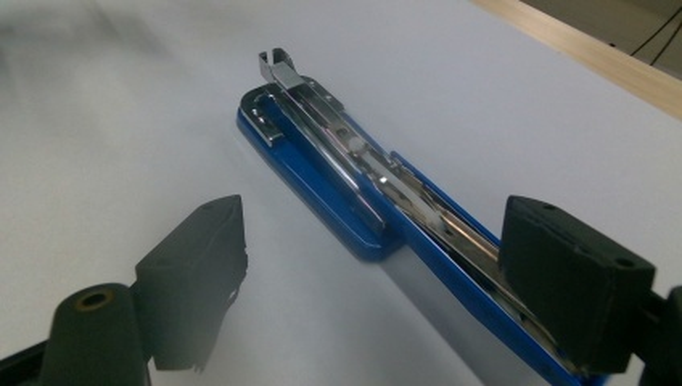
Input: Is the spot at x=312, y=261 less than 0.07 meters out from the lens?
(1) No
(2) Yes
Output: 1
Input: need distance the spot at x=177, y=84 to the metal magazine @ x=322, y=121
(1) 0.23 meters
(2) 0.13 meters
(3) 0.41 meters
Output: 2
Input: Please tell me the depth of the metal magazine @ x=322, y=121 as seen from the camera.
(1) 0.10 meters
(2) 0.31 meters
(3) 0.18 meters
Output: 3
